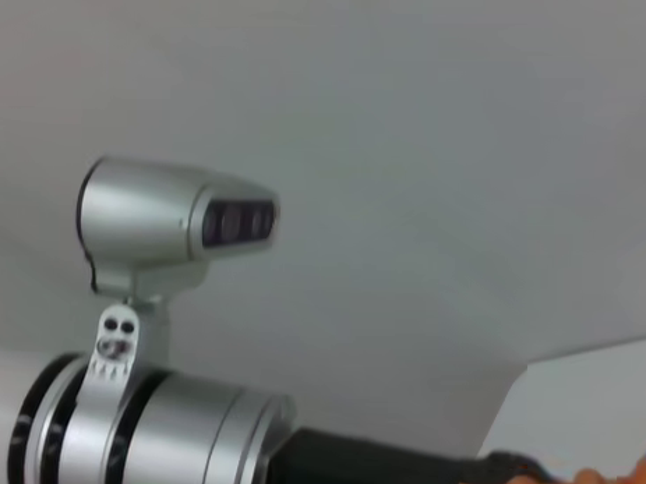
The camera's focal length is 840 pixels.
Prompt: Is the gap between the camera and the spot at pixel (530, 380) smaller than 30 cm? Reply YES or NO.
Response: NO

Prompt: Work out which of the spot at pixel (568, 388) and the spot at pixel (643, 269) is closer to the camera.
Response: the spot at pixel (643, 269)

Prompt: I'd like the distance from the camera to the spot at pixel (410, 306). Measure in centimetres. Round it.
Response: 79 cm

Prompt: What distance separates the spot at pixel (627, 401) from the camera (centimetres)? Round it.
Response: 64 cm

Prompt: If you stretched a string from the spot at pixel (530, 380) straight to the spot at pixel (568, 388), how long would it be (centimetres)? Round it.
Response: 8 cm

